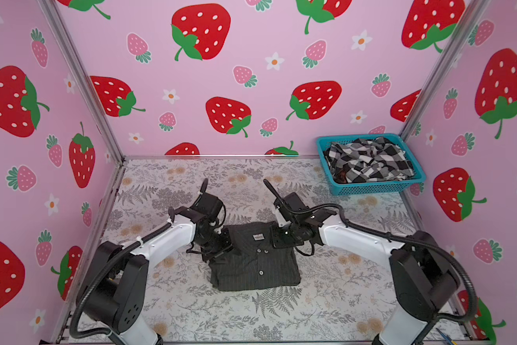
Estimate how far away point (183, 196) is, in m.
1.112
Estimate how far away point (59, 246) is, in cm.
83.6
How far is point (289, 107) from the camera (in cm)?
109.1
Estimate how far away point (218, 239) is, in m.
0.787
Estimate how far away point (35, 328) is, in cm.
76.6
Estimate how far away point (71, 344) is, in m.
0.792
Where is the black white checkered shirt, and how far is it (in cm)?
(351, 161), 107.9 cm
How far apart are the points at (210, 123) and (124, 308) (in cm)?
82.9
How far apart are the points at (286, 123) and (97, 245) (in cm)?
83.5
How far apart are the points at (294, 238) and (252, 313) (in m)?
0.267
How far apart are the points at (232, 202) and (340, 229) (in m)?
0.538
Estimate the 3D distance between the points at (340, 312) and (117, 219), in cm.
80.8
